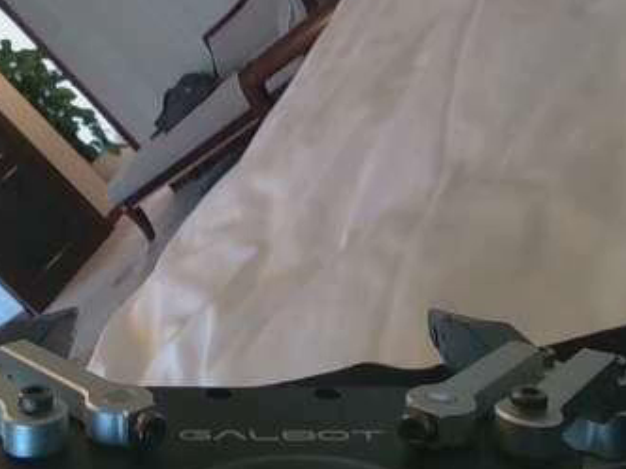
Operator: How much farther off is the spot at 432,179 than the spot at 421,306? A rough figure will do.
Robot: 8 centimeters, approximately.
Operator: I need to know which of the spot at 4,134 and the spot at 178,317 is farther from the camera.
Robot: Farther: the spot at 4,134
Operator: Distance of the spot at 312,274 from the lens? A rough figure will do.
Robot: I'd say 43 centimeters.
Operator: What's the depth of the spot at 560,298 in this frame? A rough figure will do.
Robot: Around 27 centimeters.
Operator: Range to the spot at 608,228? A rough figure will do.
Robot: Around 28 centimeters.
